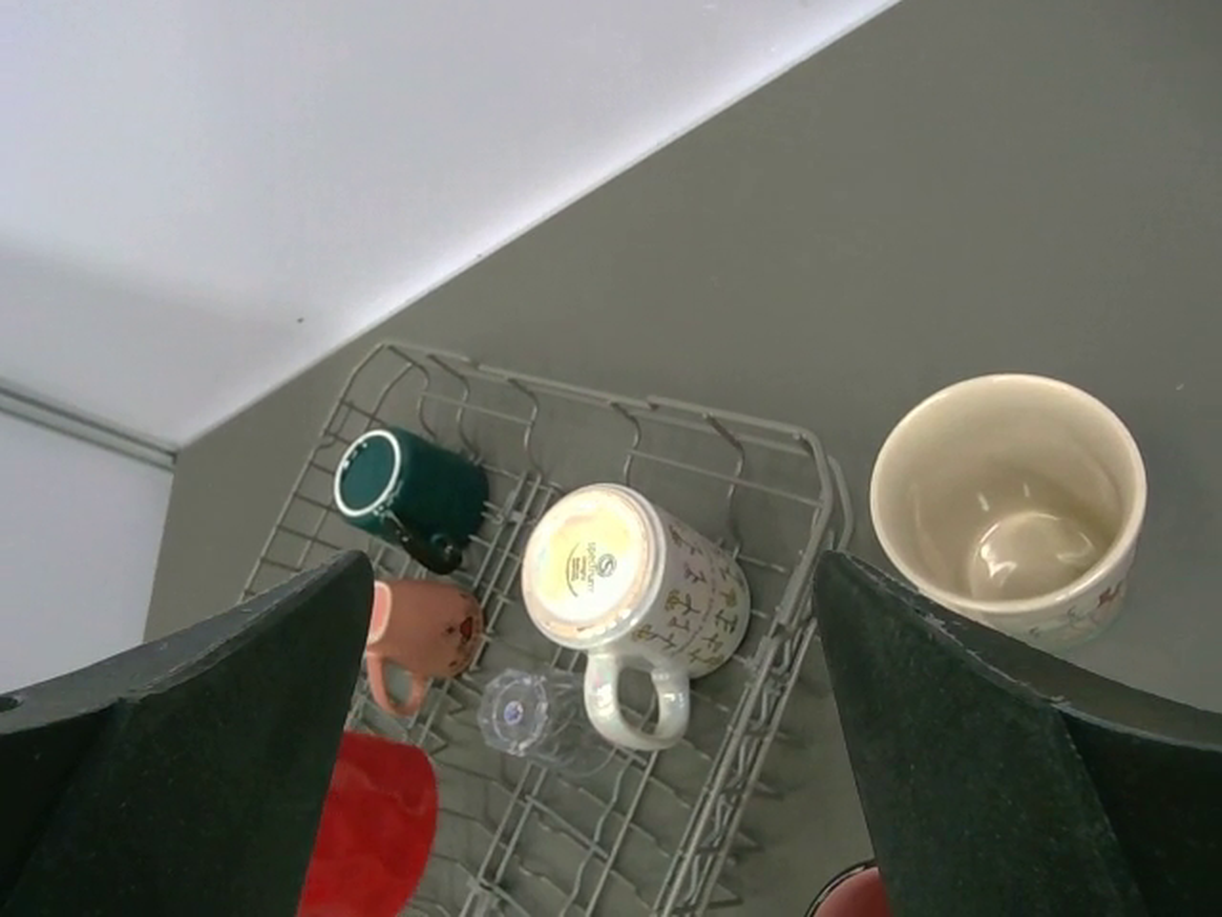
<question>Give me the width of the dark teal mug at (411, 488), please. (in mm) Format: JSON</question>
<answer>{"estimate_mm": 83}</answer>
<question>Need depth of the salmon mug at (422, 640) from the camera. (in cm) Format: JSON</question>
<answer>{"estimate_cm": 51.9}</answer>
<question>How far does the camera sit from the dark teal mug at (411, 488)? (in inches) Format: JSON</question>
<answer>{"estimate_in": 21.8}</answer>
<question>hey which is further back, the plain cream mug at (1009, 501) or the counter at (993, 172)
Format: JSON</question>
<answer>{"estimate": "counter"}</answer>
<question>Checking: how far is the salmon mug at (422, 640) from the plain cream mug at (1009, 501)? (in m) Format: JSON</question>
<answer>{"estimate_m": 0.376}</answer>
